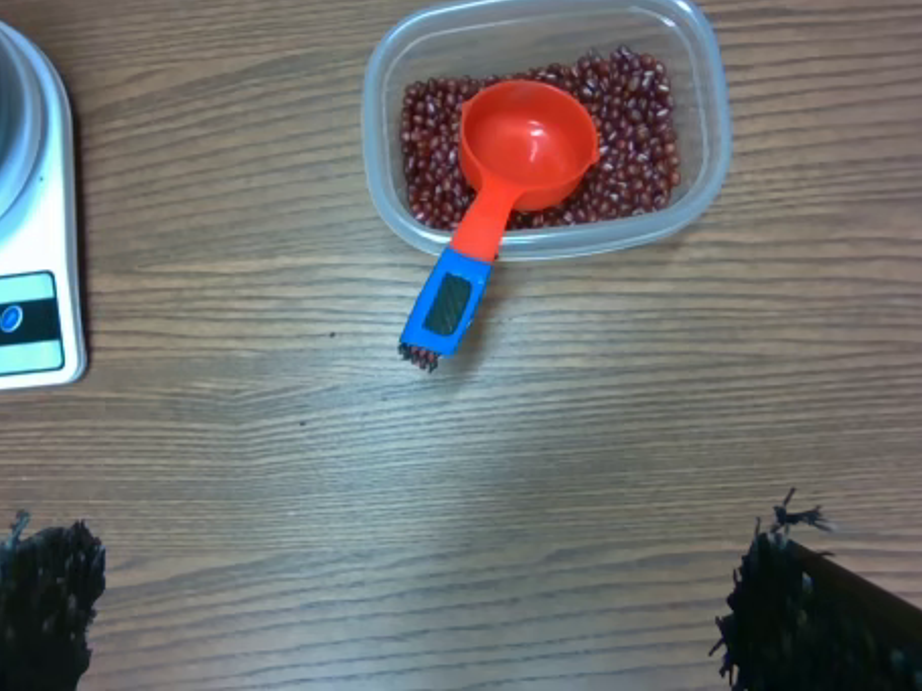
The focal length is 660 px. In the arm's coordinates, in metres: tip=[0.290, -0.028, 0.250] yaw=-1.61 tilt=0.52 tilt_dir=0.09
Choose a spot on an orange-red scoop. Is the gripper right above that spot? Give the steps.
Orange-red scoop: pixel (521, 148)
Where the gripper would land: (462, 428)
Error right in the picture ≈ 0.031 m
Error up in the picture ≈ 0.142 m
Picture right, in the arm's axes = (cos(yaw), sin(yaw)) = (cos(-1.61), sin(-1.61)) = (-0.039, -0.999)
Picture up, in the arm's axes = (-sin(yaw), cos(yaw)) = (0.999, -0.039)
Move = error right * picture right + error up * picture up = 0.031 * (-0.039, -0.999) + 0.142 * (0.999, -0.039) = (0.141, -0.037) m
Goal = tip + move = (0.290, -0.028) + (0.141, -0.037) = (0.431, -0.065) m
Length of the move = sqrt(0.141^2 + (-0.037)^2) = 0.146 m
Lined up (within 0.02 m)? 0.146 >= 0.02, so no
